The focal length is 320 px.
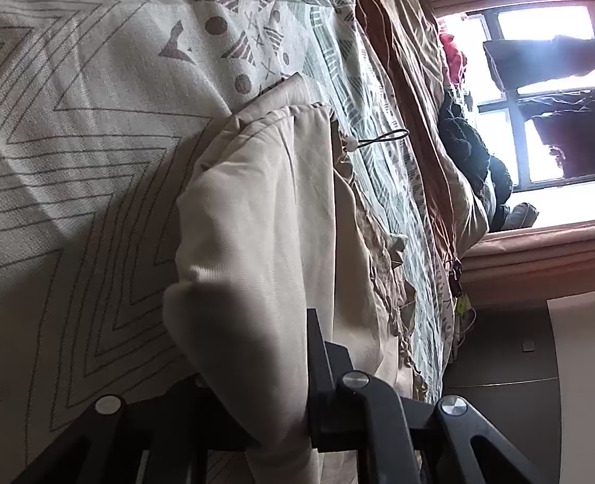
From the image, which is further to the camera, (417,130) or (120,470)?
(417,130)

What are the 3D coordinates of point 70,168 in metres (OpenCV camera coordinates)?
(-0.083, -0.027, 0.096)

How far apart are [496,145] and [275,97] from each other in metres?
2.772

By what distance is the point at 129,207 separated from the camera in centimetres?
12.0

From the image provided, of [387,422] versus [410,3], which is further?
[410,3]

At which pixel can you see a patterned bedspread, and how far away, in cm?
(16, 100), 7.3 cm

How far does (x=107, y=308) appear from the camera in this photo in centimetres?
10.5

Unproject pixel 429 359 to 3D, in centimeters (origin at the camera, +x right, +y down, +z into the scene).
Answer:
(33.6, 29.6, 73.6)

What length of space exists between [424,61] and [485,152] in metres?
0.489

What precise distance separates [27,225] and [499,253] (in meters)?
2.020

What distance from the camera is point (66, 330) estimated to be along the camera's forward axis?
3.47 inches

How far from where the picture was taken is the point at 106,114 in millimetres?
109

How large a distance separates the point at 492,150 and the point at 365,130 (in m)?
2.473

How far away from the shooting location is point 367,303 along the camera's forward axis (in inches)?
10.09

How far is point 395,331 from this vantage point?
15.95 inches

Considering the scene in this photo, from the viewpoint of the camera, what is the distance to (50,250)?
0.087m

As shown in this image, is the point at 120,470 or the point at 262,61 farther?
the point at 262,61

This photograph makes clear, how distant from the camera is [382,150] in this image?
57.1 cm
